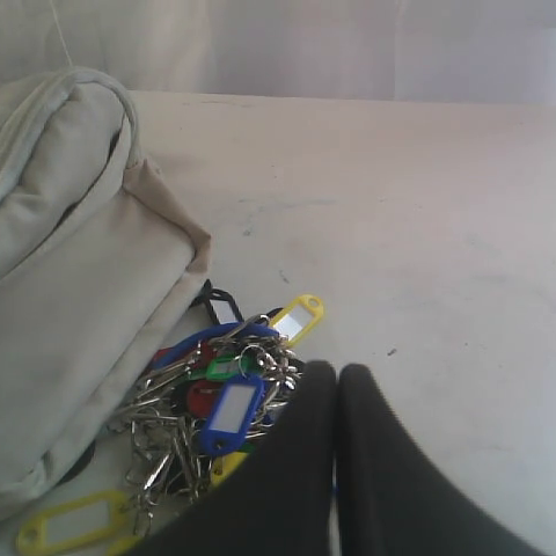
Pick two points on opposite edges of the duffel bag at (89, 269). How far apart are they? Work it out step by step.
Physical span ≈ 18.5 cm
Edges: (89, 68), (89, 444)
Span in pixels = 444 − 68 = 376 px
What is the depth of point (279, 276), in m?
0.416
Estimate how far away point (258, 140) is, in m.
0.611
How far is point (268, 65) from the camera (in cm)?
73.9
